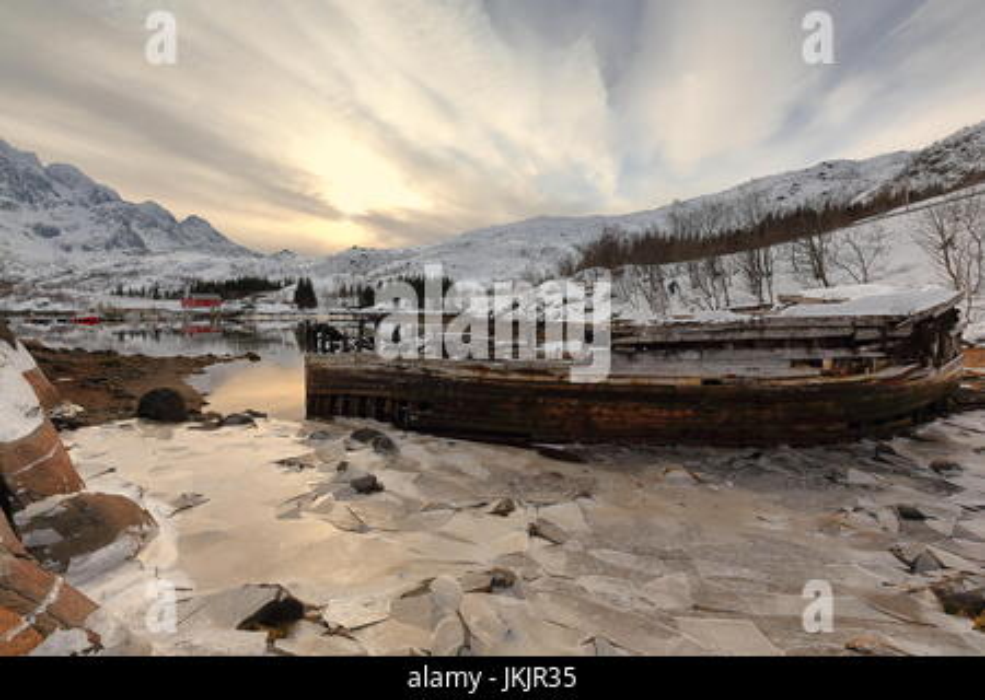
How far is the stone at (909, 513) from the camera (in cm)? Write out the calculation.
Edge pixels: (895, 510), (927, 516)
Actual span ≈ 33.6 cm
Span in the image = √((927 − 895)² + (516 − 510)²) = 33 px
Focal length ≈ 450 px
Depth = focal length × actual span ÷ span in the image = 450 × 33.6 ÷ 33 = 458.2 cm
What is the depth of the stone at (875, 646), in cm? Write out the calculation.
Edge pixels: (845, 649), (906, 652)
Actual span ≈ 37.1 cm
Span in the image = √((906 − 845)² + (652 − 649)²) = 61 px
Depth = focal length × actual span ÷ span in the image = 450 × 37.1 ÷ 61 = 273.7 cm
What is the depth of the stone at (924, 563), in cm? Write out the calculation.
Edge pixels: (909, 564), (942, 564)
Actual span ≈ 26.7 cm
Span in the image = 942 − 909 = 33 px
Depth = focal length × actual span ÷ span in the image = 450 × 26.7 ÷ 33 = 364.1 cm
